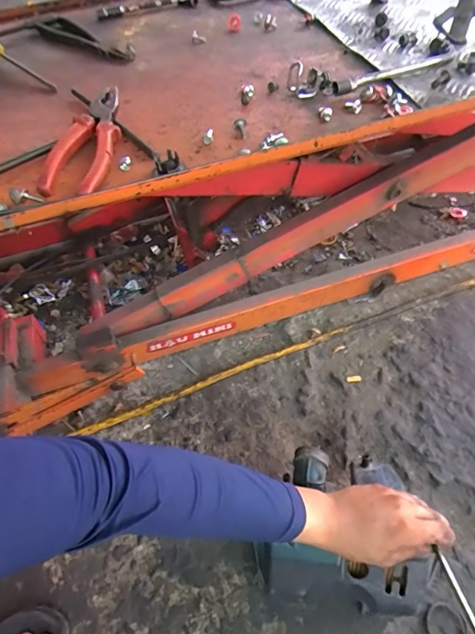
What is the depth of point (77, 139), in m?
0.43
